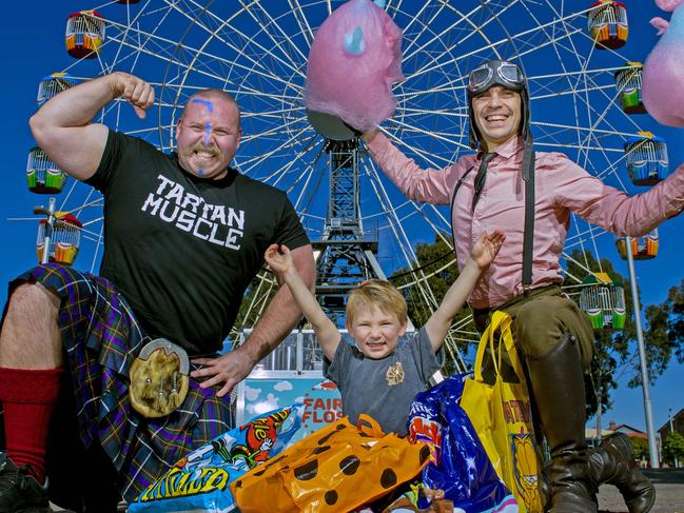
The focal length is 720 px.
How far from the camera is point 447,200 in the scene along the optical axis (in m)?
3.29

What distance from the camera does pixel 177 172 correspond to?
3006mm

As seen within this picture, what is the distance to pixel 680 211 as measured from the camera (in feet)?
8.06

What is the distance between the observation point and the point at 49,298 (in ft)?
7.32

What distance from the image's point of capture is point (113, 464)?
99.5 inches

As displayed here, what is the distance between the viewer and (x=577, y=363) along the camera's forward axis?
234cm

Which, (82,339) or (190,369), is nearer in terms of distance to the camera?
(82,339)

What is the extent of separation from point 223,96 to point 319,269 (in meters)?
16.5

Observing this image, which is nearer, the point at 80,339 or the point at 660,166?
the point at 80,339

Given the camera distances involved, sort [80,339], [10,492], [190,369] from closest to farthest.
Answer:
1. [10,492]
2. [80,339]
3. [190,369]

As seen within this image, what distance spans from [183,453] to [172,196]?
101cm

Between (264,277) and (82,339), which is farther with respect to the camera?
(264,277)

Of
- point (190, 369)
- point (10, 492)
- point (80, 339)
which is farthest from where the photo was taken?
point (190, 369)

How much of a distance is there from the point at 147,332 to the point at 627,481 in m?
1.91

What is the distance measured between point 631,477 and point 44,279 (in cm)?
222

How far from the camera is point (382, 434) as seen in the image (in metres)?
2.27

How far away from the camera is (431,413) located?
2234 millimetres

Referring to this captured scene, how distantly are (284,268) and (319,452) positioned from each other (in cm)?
100

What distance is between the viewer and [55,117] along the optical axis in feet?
8.69

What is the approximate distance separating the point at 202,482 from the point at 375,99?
1.74 m

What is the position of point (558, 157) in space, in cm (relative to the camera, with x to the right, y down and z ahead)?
(86, -39, 287)

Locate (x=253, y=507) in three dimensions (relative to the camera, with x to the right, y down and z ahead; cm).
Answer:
(-25, 71, 204)

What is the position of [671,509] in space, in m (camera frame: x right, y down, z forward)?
(1.73, 1.32, 3.77)
